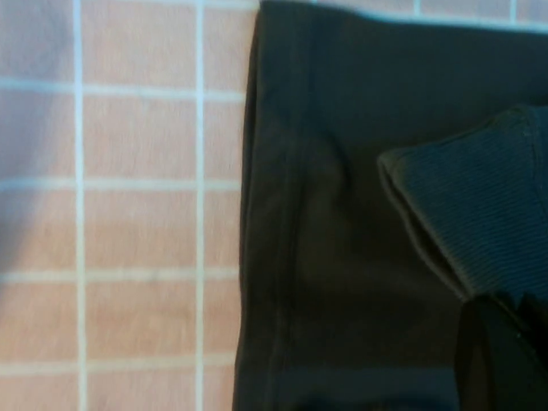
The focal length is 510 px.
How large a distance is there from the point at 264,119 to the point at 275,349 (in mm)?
99

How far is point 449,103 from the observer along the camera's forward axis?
0.23 metres

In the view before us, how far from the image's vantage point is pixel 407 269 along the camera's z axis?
224mm

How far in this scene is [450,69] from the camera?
23.2 cm

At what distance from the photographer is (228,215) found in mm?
225

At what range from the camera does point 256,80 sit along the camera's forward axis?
0.739 ft

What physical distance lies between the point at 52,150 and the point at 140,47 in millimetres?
55

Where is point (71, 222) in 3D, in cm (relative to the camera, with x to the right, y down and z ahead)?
(-8.1, 0.7, 21.4)

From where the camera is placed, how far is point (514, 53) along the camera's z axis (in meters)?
0.24

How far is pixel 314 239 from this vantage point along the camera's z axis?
221mm

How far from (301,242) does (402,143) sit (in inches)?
2.48

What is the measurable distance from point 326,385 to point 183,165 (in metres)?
0.11

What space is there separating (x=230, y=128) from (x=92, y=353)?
11.0cm

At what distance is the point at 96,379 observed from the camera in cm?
21.8

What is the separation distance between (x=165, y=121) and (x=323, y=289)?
0.10 meters

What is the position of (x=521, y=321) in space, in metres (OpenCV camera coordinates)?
(0.050, 0.024, 0.102)

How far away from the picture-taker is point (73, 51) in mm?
216

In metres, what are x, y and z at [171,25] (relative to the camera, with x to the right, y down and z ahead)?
(-0.043, -0.076, 0.223)
